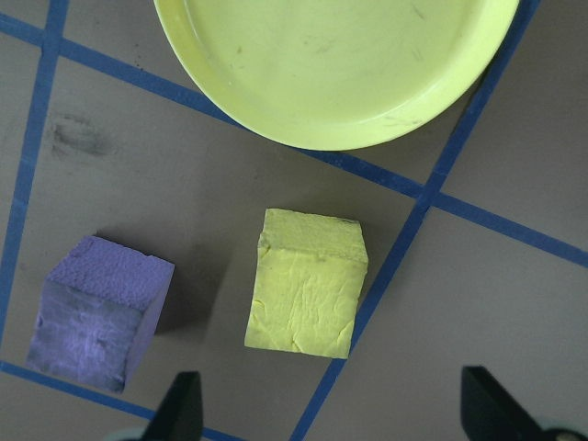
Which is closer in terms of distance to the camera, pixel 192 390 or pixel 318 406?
pixel 192 390

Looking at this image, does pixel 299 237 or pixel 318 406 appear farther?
pixel 318 406

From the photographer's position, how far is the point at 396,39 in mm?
232

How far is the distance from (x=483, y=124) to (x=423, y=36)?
0.06 metres

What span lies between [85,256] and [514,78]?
0.27m

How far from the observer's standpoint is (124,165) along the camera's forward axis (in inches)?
10.31

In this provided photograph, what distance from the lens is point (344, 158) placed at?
257 millimetres

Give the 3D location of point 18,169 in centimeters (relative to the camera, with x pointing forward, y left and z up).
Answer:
(26.4, 17.4, 3.2)

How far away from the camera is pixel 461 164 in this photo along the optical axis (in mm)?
257

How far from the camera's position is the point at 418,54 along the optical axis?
0.768 ft

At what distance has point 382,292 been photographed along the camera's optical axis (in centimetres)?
28.8

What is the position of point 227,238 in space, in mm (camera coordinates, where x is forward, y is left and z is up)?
(277, 46, -12)

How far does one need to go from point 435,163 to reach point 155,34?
178 millimetres

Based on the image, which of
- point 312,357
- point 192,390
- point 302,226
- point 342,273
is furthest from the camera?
point 312,357

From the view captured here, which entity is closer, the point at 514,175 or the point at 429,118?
the point at 429,118

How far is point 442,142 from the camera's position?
0.828 feet

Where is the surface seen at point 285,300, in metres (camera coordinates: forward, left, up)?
(0.223, 0.007, -0.043)

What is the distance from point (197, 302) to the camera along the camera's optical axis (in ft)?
0.96

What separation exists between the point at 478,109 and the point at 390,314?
143mm

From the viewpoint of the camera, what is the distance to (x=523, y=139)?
0.822 ft

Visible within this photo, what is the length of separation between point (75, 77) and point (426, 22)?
7.87 inches

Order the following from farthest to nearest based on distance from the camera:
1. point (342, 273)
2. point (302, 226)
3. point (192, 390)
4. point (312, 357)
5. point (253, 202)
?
point (312, 357)
point (253, 202)
point (302, 226)
point (342, 273)
point (192, 390)

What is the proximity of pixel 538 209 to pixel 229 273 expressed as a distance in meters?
0.20
